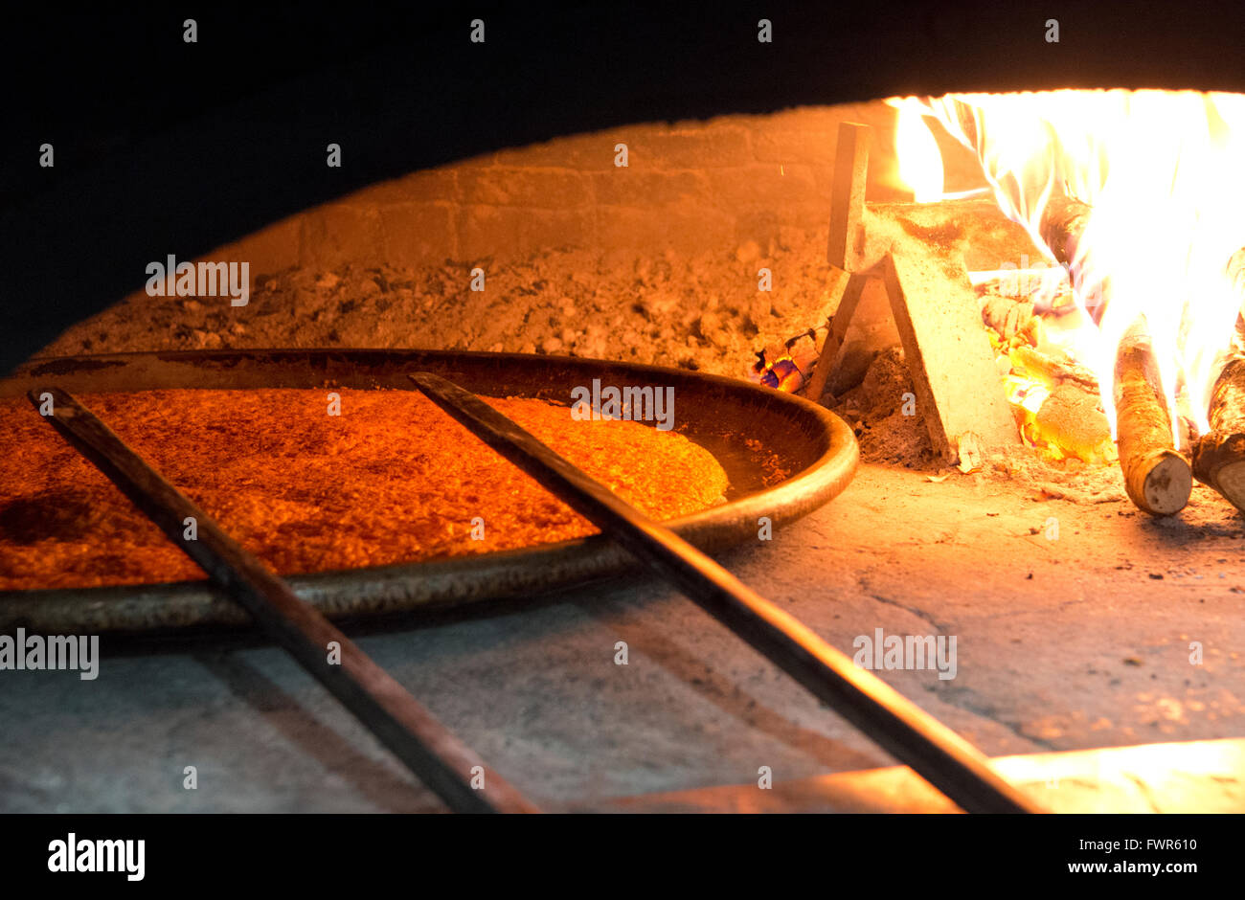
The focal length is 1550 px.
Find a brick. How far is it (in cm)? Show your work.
Location: (569, 152)
Edges: (497, 161), (629, 145)
Apparent span = sqrt((629 - 497)^2 + (161 - 145)^2) = 133 px
Real span: about 15.0 cm
Depth = focal length * real span / apparent span = 1550 * 15.0 / 133 = 174.8 cm
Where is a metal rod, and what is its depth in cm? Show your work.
Location: (748, 617)
Edges: (419, 372), (1037, 811)
Apparent span = sqrt((1037 - 419)^2 + (811 - 372)^2) = 758 px
Real span: about 42.2 cm
Depth = focal length * real span / apparent span = 1550 * 42.2 / 758 = 86.3 cm
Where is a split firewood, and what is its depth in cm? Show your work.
Location: (1146, 431)
Edges: (1129, 328), (1162, 513)
Apparent span = sqrt((1162 - 1129)^2 + (513 - 328)^2) = 188 px
Real span: about 14.8 cm
Depth = focal length * real span / apparent span = 1550 * 14.8 / 188 = 122.0 cm
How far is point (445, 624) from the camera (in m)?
0.985
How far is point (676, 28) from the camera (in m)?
0.990
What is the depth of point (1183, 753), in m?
0.876
